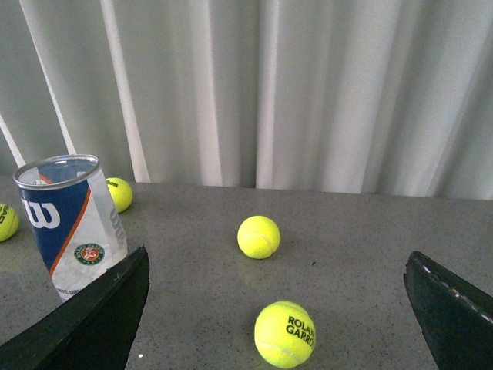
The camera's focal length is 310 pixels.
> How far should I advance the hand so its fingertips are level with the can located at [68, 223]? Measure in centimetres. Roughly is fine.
17 cm
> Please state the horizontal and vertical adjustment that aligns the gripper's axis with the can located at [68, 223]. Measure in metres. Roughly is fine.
left by 0.18 m, then down by 0.11 m
